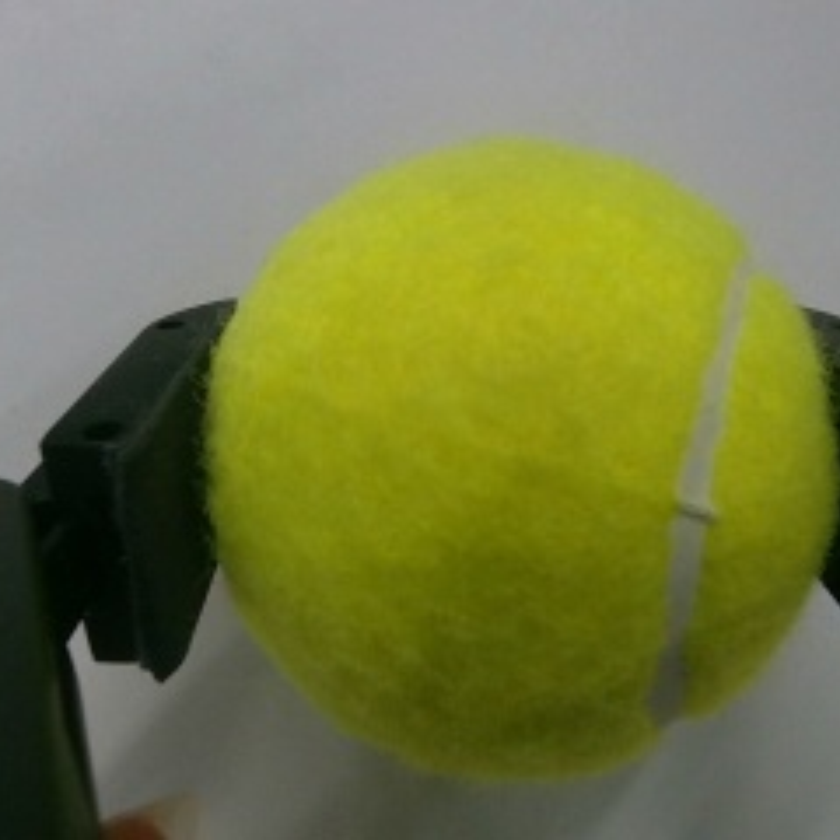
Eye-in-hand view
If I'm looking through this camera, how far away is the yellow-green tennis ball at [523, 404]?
4.9 cm
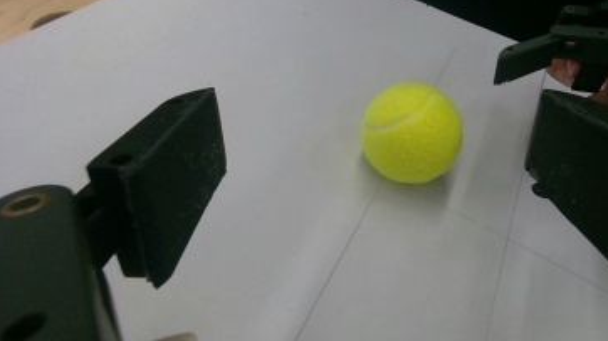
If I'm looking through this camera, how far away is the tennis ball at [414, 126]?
21.5 cm
